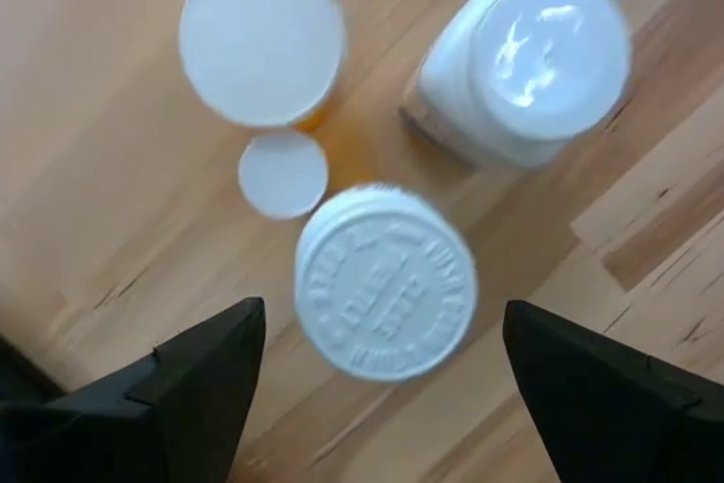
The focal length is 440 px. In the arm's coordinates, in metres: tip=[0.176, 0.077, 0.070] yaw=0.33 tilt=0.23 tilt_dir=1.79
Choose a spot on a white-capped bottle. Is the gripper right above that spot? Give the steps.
White-capped bottle: at (384, 298)
Spot straight below the gripper: (394, 320)
Error right in the image ≈ -0.003 m
Error up in the image ≈ 0.007 m
Image right, in the arm's axes = (cos(yaw), sin(yaw)) = (cos(0.33), sin(0.33)) = (0.946, 0.324)
Image up, in the arm's axes = (-sin(yaw), cos(yaw)) = (-0.324, 0.946)
Move = error right × image right + error up × image up = -0.003 × (0.946, 0.324) + 0.007 × (-0.324, 0.946) = (-0.005, 0.006) m
Goal = tip + move = (0.176, 0.077) + (-0.005, 0.006) = (0.171, 0.083) m
Length of the move = √((-0.005)² + 0.006²) = 0.008 m
Lined up (within 0.02 m)? 0.008 < 0.02, so yes
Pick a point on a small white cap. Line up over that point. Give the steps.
Small white cap: at (280, 171)
Spot straight below the gripper: (394, 320)
Error right in the image ≈ -0.032 m
Error up in the image ≈ 0.039 m
Image right, in the arm's axes = (cos(yaw), sin(yaw)) = (cos(0.33), sin(0.33)) = (0.946, 0.324)
Image up, in the arm's axes = (-sin(yaw), cos(yaw)) = (-0.324, 0.946)
Move = error right × image right + error up × image up = -0.032 × (0.946, 0.324) + 0.039 × (-0.324, 0.946) = (-0.043, 0.027) m
Goal = tip + move = (0.176, 0.077) + (-0.043, 0.027) = (0.133, 0.104) m
Length of the move = √((-0.043)² + 0.027²) = 0.051 m
Already lined up (within 0.02 m)? 0.051 ≥ 0.02, so no
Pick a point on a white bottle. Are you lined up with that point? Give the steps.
White bottle: at (532, 74)
Spot straight below the gripper: (394, 320)
Error right in the image ≈ 0.036 m
Error up in the image ≈ 0.062 m
Image right, in the arm's axes = (cos(yaw), sin(yaw)) = (cos(0.33), sin(0.33)) = (0.946, 0.324)
Image up, in the arm's axes = (-sin(yaw), cos(yaw)) = (-0.324, 0.946)
Move = error right × image right + error up × image up = 0.036 × (0.946, 0.324) + 0.062 × (-0.324, 0.946) = (0.014, 0.070) m
Goal = tip + move = (0.176, 0.077) + (0.014, 0.070) = (0.190, 0.147) m
Length of the move = √(0.014² + 0.070²) = 0.071 m
Lined up (within 0.02 m)? 0.071 ≥ 0.02, so no
